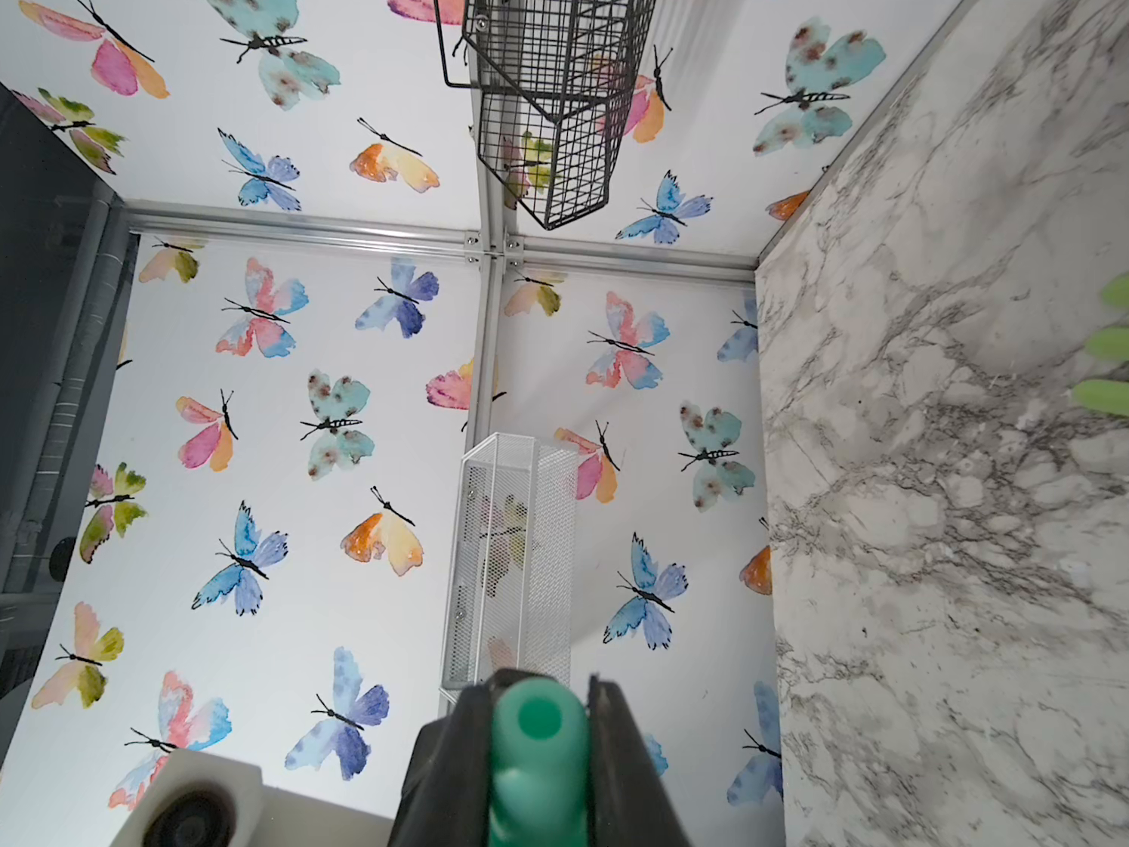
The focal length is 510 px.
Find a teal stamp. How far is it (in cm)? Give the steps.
Position in the image: (535, 761)
Opposite edges: (491, 780), (588, 780)
Size in pixels = 588 - 491 = 97 px
Physical size: about 1.5 cm
Distance = focal length * physical size / size in pixels = 510 * 1.5 / 97 = 7.9 cm
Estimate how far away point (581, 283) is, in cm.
78.1
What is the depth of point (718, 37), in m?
0.469
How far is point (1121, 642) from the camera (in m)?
0.271
